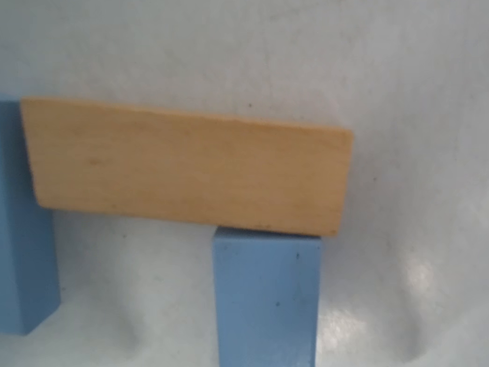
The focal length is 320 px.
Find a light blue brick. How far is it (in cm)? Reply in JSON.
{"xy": [266, 324], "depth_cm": 8.6}
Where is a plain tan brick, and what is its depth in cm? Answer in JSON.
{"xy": [186, 166], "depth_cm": 7.2}
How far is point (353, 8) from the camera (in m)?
0.075
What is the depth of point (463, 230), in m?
0.093
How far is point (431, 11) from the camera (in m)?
0.075
